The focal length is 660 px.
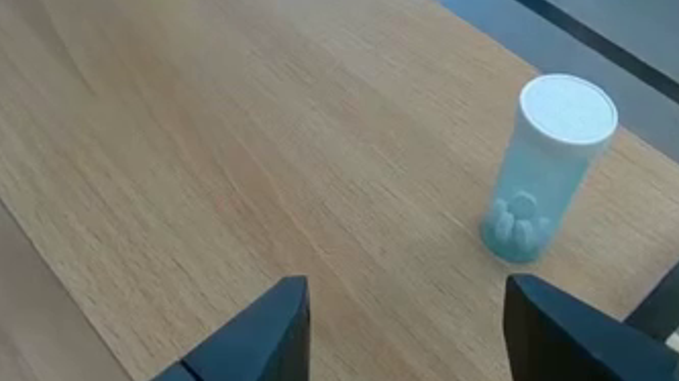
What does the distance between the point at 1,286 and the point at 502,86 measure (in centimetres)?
28.5

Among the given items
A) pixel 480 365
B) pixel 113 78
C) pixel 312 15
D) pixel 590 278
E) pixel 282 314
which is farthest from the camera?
pixel 312 15

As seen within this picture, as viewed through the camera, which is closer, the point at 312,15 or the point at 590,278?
the point at 590,278

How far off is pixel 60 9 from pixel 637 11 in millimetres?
1992

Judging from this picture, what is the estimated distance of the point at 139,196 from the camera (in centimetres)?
22.5

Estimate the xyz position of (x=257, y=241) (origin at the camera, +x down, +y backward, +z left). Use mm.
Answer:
(17, -216, 26)

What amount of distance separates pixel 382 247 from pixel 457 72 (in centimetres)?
9.2

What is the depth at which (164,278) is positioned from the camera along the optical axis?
20.7cm

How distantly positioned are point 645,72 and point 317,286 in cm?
181.0

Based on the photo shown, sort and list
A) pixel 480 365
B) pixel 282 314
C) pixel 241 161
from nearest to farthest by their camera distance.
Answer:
pixel 282 314 < pixel 480 365 < pixel 241 161

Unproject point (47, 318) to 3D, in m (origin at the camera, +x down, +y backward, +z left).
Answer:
(0.068, -0.353, 0.154)

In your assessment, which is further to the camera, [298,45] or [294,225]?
[298,45]

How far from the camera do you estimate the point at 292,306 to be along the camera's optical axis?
9.2 centimetres

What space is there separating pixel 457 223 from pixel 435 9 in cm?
11.5

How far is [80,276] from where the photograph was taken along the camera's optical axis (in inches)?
8.15

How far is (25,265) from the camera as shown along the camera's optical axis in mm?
372

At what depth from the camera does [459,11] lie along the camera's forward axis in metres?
1.887

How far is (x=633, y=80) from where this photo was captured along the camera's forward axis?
175.1 cm

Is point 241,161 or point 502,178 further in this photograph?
point 241,161

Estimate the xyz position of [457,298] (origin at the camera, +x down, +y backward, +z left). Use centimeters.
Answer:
(3.4, -20.6, -3.7)

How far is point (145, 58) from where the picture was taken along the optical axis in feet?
0.871

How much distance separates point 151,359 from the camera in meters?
0.191

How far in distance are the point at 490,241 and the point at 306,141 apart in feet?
0.246
